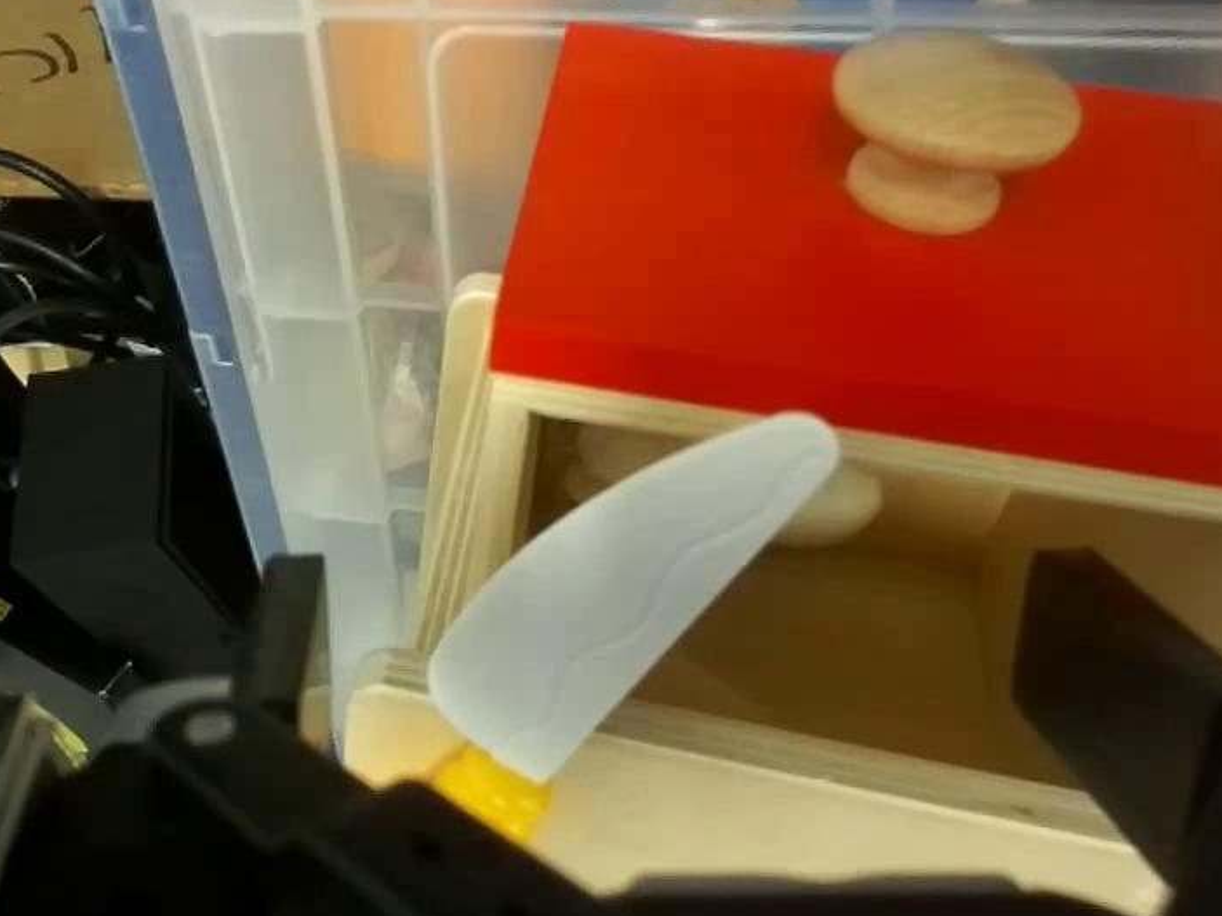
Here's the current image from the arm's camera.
Depth to the knife at (626, 591), please. Roughly is fine.
168 millimeters.
how far is the red drawer at (769, 278) from the round grained knob at (949, 103) in real life
Roughly is fine.
32 millimeters.
How far away does the round grained knob at (949, 103) sit from the point where this was shot? Roughly is fine.
169 millimeters.
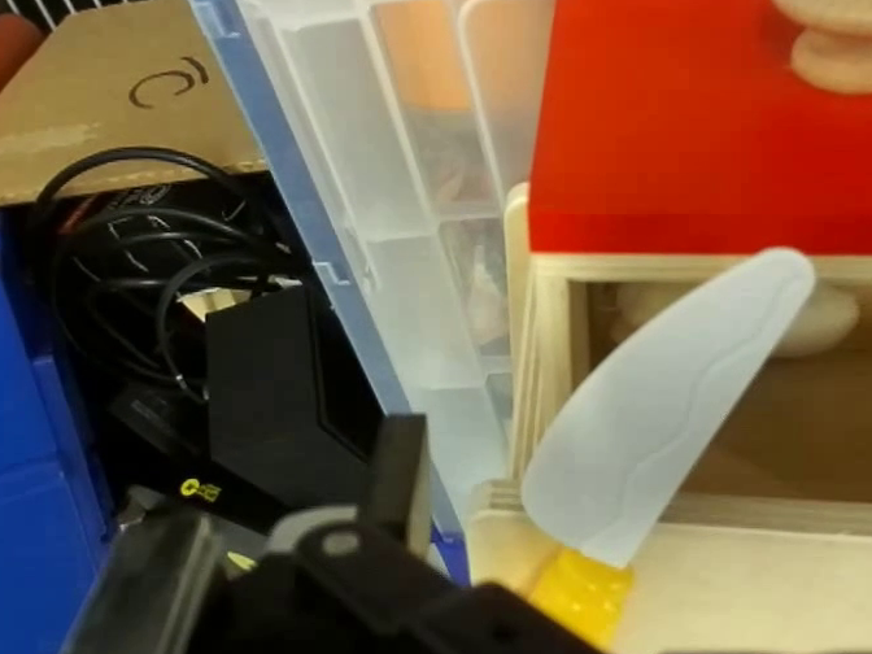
Depth to the white blade at (661, 413), please. Roughly is fine.
158 millimeters.
how far is the red-fronted drawer at (836, 166) from the white blade at (661, 413) in real life
Roughly is fine.
49 millimeters.
How far away does the red-fronted drawer at (836, 166) sit from the point where this was shot? Roughly is fine.
156 millimeters.
